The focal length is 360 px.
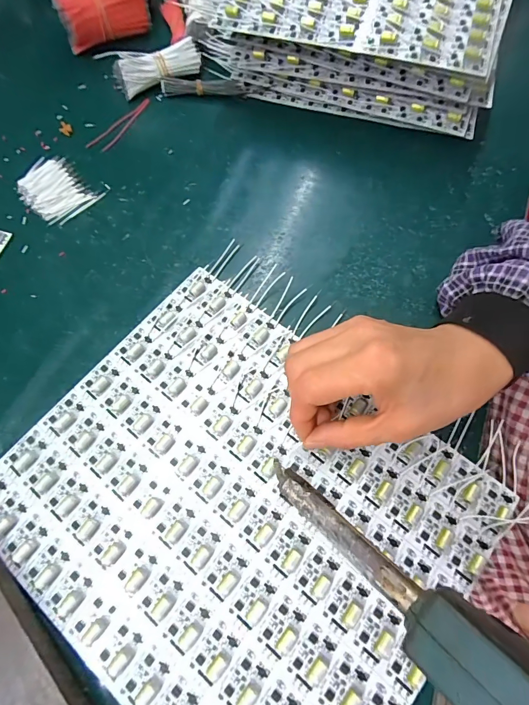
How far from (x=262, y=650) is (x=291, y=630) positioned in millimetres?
20

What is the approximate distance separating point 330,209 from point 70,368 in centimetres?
25.8

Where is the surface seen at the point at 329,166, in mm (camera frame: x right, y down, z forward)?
(62, -178, 347)

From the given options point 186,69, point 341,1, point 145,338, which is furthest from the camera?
point 186,69

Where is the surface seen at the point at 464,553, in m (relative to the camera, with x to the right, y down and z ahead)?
(0.126, 0.127, 0.229)

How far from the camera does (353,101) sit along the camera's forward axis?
1.174 ft

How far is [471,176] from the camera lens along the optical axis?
1.105 ft

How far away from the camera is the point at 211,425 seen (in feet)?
0.85

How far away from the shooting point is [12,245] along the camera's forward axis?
31.7 centimetres

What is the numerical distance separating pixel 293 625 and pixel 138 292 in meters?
0.26

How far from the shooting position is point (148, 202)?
0.34 metres

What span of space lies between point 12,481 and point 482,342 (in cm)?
31.7

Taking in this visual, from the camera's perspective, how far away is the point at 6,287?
0.988ft

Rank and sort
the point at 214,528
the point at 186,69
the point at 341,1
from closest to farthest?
the point at 214,528 < the point at 341,1 < the point at 186,69

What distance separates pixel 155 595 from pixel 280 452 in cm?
11.5

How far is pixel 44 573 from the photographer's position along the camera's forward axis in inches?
8.97

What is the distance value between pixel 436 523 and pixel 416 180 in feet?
0.95

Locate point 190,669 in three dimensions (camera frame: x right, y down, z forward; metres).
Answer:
(-0.043, 0.184, 0.210)

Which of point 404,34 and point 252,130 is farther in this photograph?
point 252,130

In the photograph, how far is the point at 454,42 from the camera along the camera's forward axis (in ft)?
0.99

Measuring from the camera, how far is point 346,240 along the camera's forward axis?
0.32 m

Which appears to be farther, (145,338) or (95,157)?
(95,157)

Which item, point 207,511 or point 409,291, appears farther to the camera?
point 409,291
